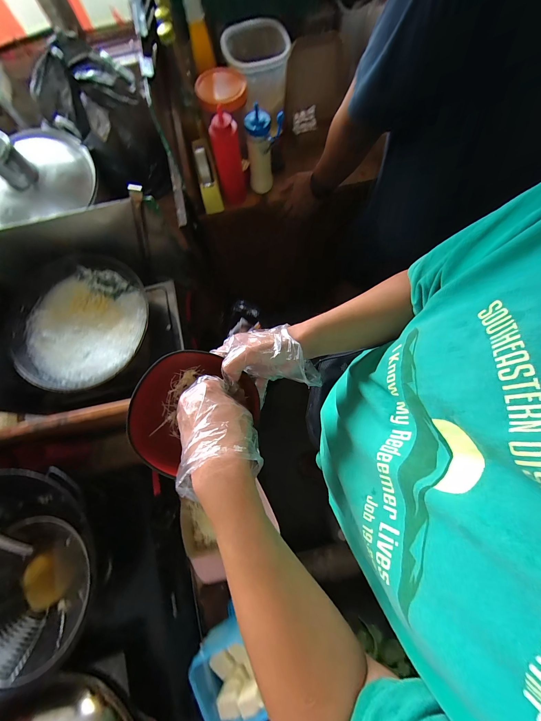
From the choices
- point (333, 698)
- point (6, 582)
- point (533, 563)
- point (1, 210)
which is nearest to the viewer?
point (533, 563)

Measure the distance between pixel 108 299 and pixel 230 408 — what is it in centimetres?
55.5

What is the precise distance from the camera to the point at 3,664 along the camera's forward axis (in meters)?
0.44

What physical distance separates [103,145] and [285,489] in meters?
1.47

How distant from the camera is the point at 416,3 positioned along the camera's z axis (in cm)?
29.6

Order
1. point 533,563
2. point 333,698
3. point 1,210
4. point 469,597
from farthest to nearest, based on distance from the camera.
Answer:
point 1,210
point 333,698
point 469,597
point 533,563

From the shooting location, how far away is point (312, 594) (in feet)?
0.82

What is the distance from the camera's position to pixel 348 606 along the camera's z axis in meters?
0.96

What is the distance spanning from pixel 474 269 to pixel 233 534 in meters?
0.32

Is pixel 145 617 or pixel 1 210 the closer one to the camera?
pixel 145 617

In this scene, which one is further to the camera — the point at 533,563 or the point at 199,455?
the point at 199,455

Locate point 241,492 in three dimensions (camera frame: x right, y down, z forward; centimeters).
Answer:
(-2.6, 12.0, 23.7)

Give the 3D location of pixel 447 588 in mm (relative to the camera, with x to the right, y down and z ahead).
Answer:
(119, 153, 177)

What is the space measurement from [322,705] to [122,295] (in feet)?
2.44

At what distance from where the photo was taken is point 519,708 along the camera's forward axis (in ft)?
0.44

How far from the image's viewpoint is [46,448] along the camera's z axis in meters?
0.63

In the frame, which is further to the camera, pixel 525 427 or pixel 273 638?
pixel 273 638

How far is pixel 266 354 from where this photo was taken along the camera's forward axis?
12.13 inches

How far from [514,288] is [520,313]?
0.082 ft

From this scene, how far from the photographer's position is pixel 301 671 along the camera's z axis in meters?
0.20

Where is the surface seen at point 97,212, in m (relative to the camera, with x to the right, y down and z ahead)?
(-0.389, -0.332, 0.589)

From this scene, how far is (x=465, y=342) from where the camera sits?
0.714ft

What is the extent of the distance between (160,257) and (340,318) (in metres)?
0.63
